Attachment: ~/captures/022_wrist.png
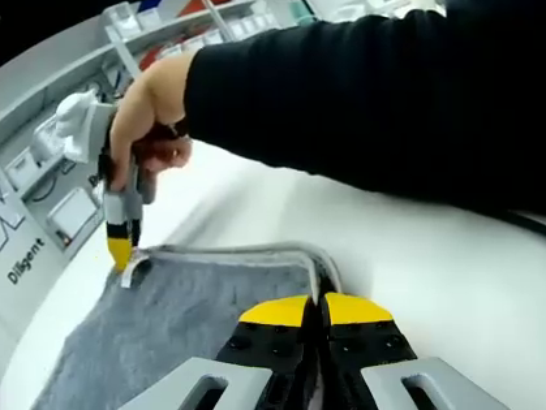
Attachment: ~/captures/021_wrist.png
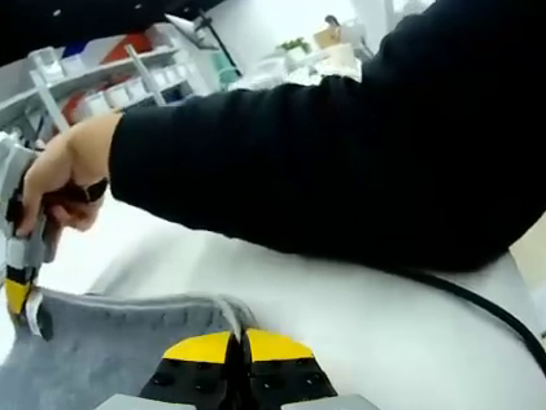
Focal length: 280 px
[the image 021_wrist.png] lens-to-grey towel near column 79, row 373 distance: 0.138 metres.
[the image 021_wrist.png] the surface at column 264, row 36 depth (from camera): 4.609 metres.
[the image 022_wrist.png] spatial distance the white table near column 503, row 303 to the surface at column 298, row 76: 0.151 metres.
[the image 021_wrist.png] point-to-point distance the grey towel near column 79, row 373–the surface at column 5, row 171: 0.207 metres.
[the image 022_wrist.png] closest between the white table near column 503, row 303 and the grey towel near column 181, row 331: The white table.
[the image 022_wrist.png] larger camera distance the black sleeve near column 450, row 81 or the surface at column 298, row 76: The surface at column 298, row 76.
